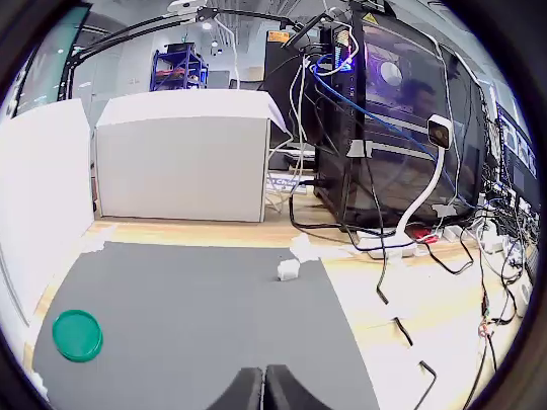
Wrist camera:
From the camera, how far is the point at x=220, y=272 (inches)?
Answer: Approximately 15.0 in.
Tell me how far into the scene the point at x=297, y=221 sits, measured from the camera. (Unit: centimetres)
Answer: Approximately 56.2 cm.
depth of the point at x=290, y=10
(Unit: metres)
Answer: Approximately 3.850 m.
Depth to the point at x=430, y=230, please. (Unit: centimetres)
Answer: Approximately 54.3 cm.
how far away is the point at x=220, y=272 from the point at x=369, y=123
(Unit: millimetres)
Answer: Approximately 349 mm.
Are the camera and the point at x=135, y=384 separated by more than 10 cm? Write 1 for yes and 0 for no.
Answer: 1
